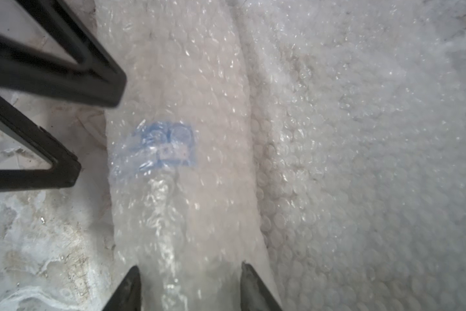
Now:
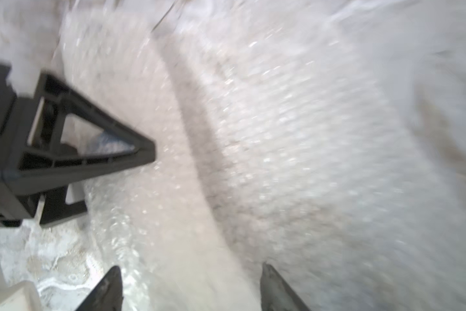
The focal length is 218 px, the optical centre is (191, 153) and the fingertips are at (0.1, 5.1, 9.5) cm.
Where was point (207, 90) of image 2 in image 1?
[273, 90]
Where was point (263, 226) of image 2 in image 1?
[321, 284]
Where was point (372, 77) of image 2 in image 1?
out of view
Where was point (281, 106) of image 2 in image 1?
[364, 135]
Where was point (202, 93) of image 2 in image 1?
[267, 92]
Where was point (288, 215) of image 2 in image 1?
[353, 277]
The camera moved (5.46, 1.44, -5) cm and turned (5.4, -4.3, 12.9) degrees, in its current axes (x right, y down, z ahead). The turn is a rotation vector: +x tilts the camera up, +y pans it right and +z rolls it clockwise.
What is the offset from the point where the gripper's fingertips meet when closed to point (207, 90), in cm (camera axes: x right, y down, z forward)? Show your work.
Same point in image 1: (273, 90)
Lens distortion: small
Without the rotation = (273, 90) rotated by (-5.4, 4.3, -12.9) degrees = (276, 92)
Parallax in x = 276 - 207 = 69 px
Pixels from centre = 276 - 191 = 85 px
Depth = (focal length * move right - pixels from centre * move ahead) / parallax = (218 * 5.46 - 85 * (-5)) / 69 = (1190.28 - (-425)) / 69 = 1615.28 / 69 = 23.4 cm
Right of the camera ~ 1.7 cm
Down from the camera ~ -6.3 cm
From the fingertips = (right, down, depth) - fingertips = (1.7, -6.3, 23.4) - (0.1, 5.1, 9.5) = (1.6, -11.4, 13.9) cm
Between the fingers? no
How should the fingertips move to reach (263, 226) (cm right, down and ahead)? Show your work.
Same point in image 1: (321, 284)
Lens distortion: small
Without the rotation = (321, 284) rotated by (-5.4, 4.3, -12.9) degrees = (385, 283)
Parallax in x = 385 - 263 = 122 px
Pixels from centre = 385 - 191 = 194 px
Depth = (focal length * move right - pixels from centre * move ahead) / parallax = (218 * 5.46 - 194 * (-5)) / 122 = (1190.28 - (-970)) / 122 = 2160.28 / 122 = 17.7 cm
Right of the camera ~ 5.8 cm
Down from the camera ~ 5.6 cm
From the fingertips = (right, down, depth) - fingertips = (5.8, 5.6, 17.7) - (0.1, 5.1, 9.5) = (5.7, 0.5, 8.2) cm
Between the fingers? no
